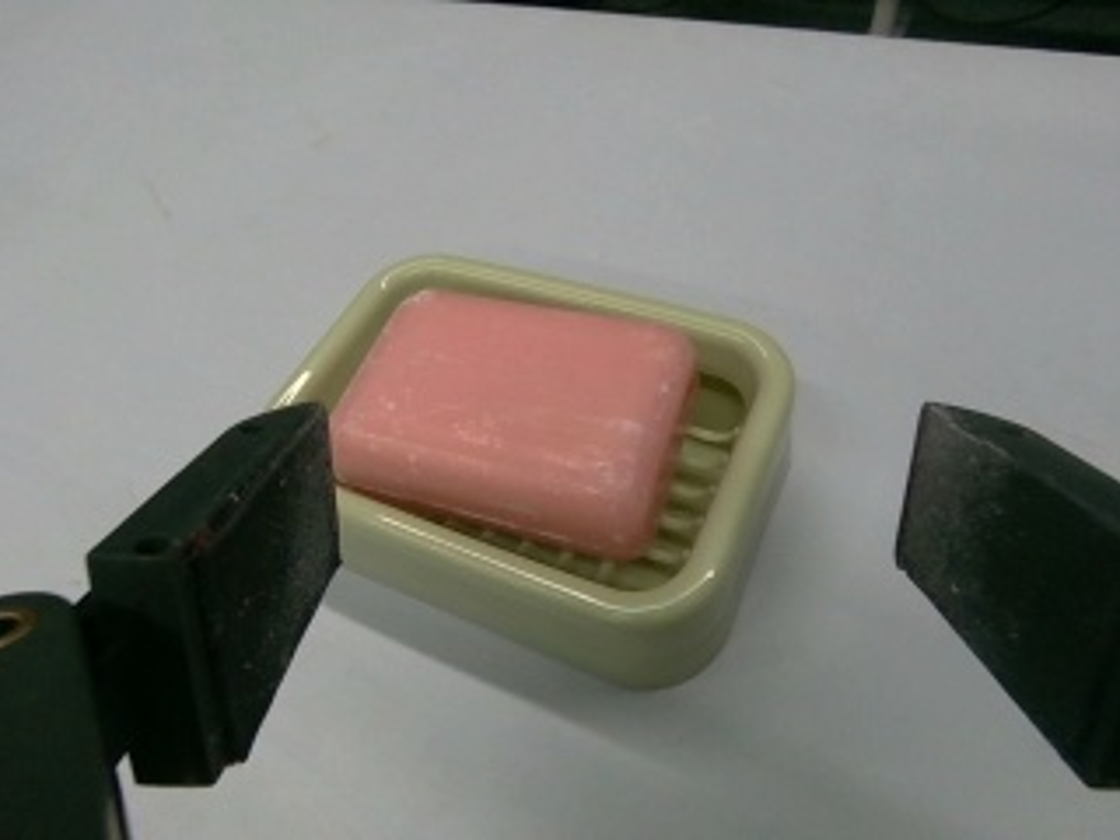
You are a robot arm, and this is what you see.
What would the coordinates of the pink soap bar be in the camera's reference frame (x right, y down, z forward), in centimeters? -0.8, 0.1, 16.3
